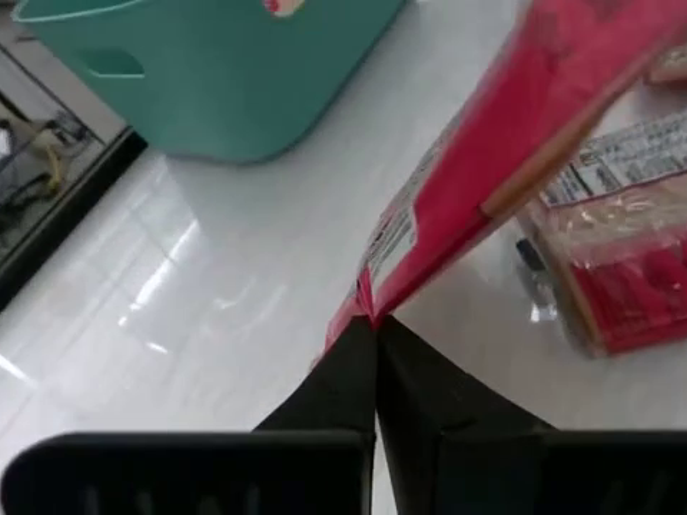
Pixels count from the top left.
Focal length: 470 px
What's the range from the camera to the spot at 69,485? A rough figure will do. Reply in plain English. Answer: In this image, the depth of the spot at 69,485 is roughly 3cm.
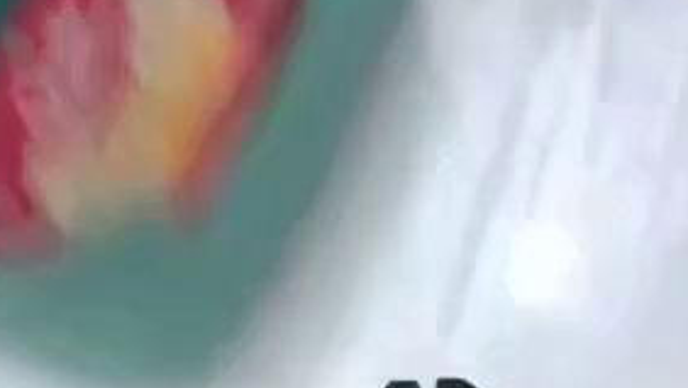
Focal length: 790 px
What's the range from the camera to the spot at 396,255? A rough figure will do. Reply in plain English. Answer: In this image, the depth of the spot at 396,255 is roughly 27cm.
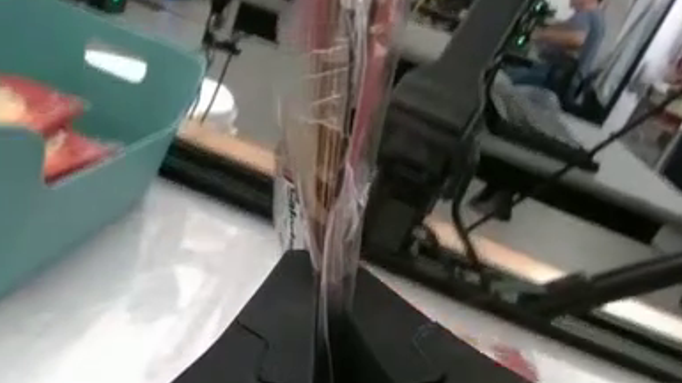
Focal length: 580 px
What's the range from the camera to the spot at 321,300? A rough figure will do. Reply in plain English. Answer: In this image, the depth of the spot at 321,300 is roughly 9cm.
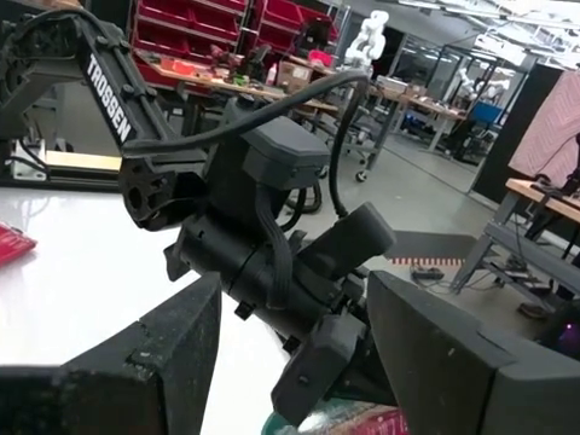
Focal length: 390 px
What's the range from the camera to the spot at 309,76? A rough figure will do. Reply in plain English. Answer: In this image, the depth of the spot at 309,76 is roughly 363cm.
